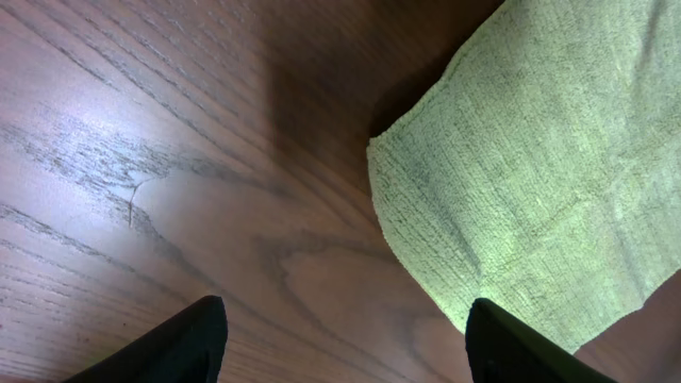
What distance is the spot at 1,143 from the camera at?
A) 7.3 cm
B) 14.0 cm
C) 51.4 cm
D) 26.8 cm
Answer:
B)
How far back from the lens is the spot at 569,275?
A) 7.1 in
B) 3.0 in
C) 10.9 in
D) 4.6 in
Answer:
C)
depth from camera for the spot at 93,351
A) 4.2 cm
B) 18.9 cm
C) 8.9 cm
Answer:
B)
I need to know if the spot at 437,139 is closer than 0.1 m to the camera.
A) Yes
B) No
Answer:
B)
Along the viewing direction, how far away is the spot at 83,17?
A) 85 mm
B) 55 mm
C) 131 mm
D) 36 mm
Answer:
C)
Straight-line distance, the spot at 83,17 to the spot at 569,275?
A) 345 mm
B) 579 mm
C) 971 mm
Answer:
A)
